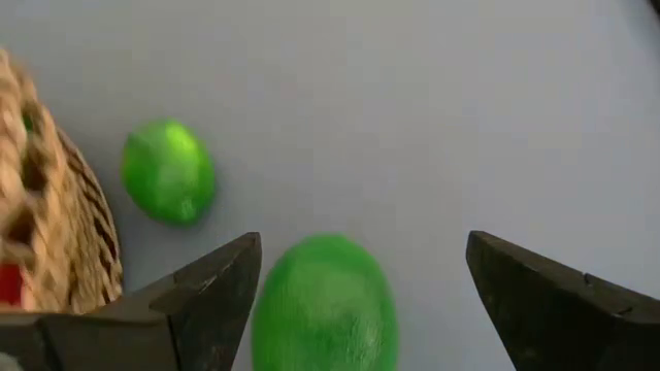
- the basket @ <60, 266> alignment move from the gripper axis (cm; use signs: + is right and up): [-13, -3]
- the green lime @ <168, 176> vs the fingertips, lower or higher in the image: higher
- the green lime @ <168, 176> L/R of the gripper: left
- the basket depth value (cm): 14
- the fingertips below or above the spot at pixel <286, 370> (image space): above
